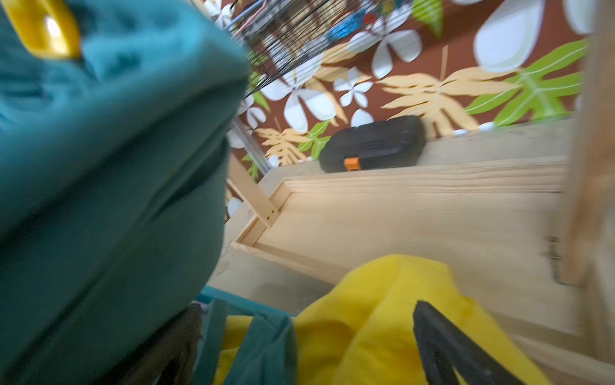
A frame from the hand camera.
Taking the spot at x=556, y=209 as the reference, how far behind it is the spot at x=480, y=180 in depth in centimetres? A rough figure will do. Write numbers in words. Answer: Six centimetres.
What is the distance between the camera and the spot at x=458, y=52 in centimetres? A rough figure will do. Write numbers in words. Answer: Forty centimetres.
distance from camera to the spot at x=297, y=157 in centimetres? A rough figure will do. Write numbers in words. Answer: Eighty-two centimetres.
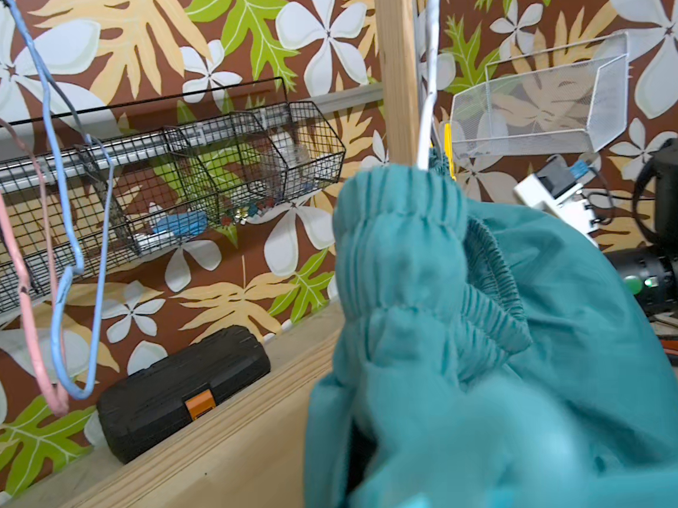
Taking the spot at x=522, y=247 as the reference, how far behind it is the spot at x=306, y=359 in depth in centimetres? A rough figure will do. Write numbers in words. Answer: Forty-six centimetres.
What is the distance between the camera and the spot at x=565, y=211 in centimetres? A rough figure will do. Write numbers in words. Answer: Thirty-three centimetres.
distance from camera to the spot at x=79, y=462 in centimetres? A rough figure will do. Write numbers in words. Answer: Sixty-one centimetres.
